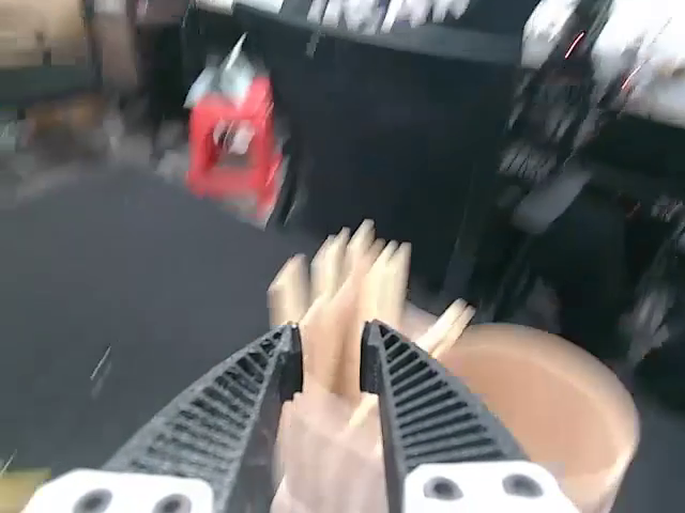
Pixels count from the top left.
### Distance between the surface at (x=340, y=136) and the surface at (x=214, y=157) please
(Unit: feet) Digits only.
4.8

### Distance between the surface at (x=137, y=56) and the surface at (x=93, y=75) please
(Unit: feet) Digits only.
1.1

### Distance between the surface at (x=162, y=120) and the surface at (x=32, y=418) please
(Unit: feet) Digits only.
7.1

